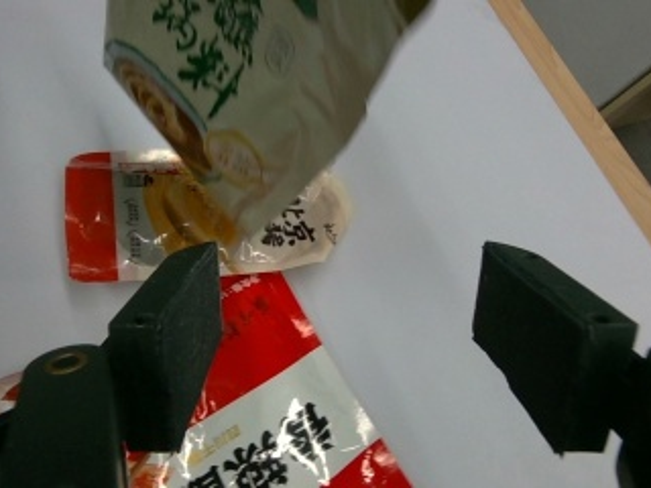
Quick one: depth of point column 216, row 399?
20.3 cm
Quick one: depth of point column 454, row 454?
24.8 cm
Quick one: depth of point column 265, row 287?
23.9 cm
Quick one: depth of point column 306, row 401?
22.3 cm
